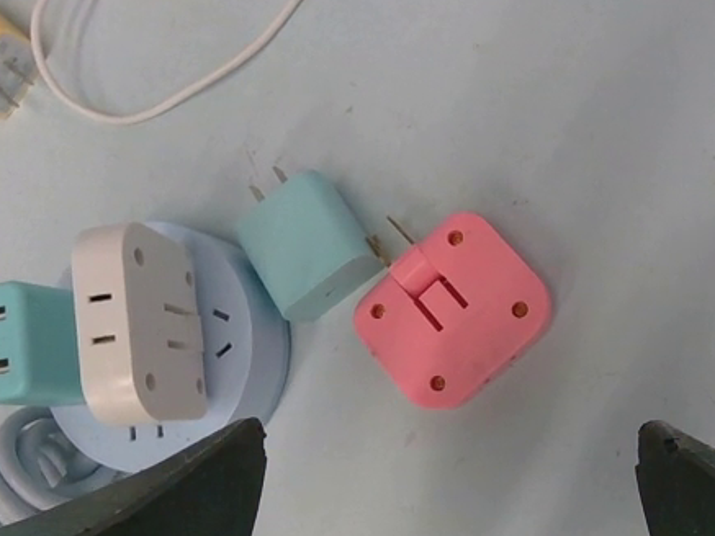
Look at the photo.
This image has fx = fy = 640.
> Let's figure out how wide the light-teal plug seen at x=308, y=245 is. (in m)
0.043 m
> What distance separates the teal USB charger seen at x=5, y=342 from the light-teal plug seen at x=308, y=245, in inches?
4.1 in
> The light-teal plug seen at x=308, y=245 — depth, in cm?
23.6 cm
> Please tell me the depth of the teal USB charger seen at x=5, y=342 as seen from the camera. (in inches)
8.3 in
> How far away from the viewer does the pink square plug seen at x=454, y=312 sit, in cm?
23.2 cm
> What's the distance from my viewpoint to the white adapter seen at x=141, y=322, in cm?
19.5 cm
